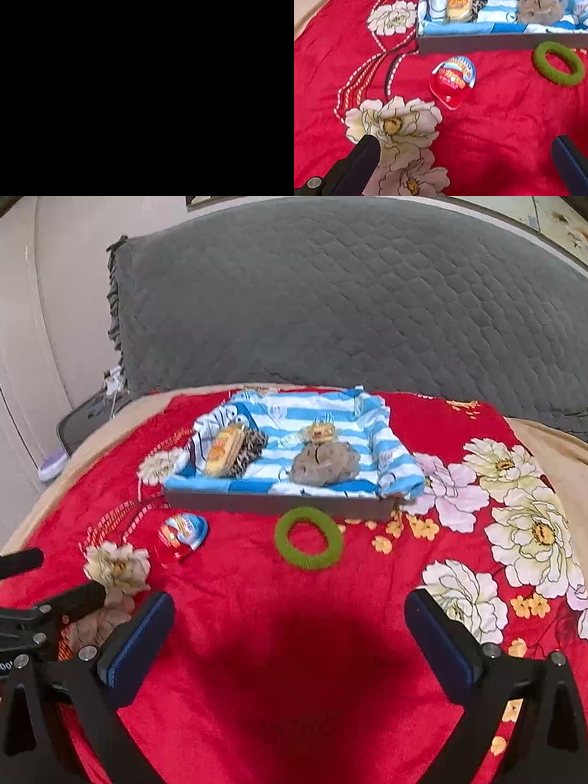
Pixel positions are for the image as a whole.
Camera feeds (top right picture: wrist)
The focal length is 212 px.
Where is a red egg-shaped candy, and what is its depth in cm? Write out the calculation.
Position in the image: (453, 80)
Endpoints: (437, 98), (470, 60)
Size in the image = √((470 − 437)² + (98 − 60)²) = 50 px
True size ≈ 6.4 cm
Distance from the camera = focal length × true size / size in the image = 212 × 6.4 / 50 = 27.1 cm
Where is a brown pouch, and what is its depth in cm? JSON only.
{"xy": [539, 8], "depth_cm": 33.9}
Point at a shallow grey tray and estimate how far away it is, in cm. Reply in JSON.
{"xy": [505, 42], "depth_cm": 30.8}
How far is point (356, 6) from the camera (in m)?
0.356
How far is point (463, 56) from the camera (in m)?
0.281
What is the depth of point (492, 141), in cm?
23.2
